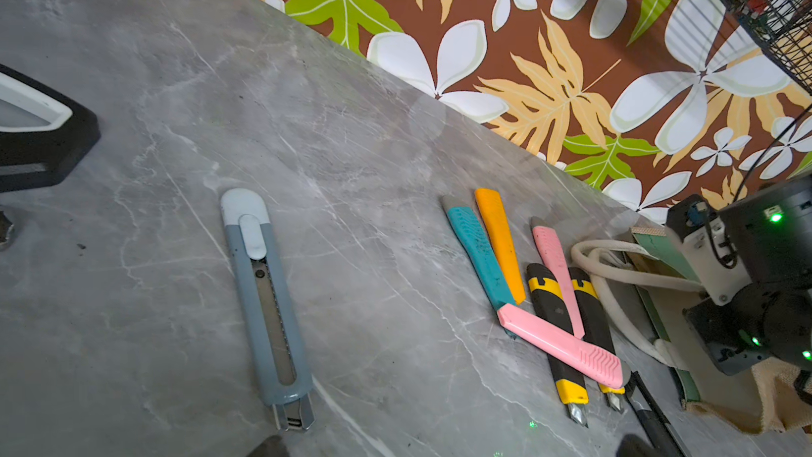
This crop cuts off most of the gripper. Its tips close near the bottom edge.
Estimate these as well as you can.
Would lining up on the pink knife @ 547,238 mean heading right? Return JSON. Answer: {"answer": true}
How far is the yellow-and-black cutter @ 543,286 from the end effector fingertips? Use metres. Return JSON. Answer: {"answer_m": 0.288}
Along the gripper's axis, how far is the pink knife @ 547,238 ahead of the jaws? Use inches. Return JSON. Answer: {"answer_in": 13.0}
